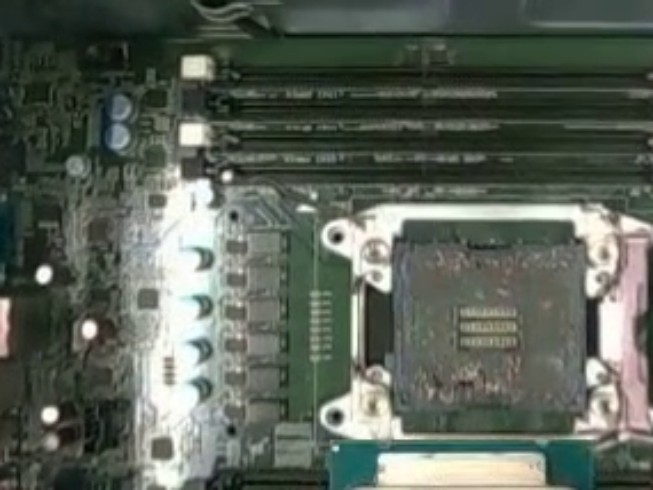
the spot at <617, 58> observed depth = 0.275 metres
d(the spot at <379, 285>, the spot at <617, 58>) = 0.102 metres
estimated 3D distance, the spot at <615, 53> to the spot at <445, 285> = 0.090 metres
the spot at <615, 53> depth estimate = 0.275 metres
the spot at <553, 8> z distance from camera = 0.256 metres
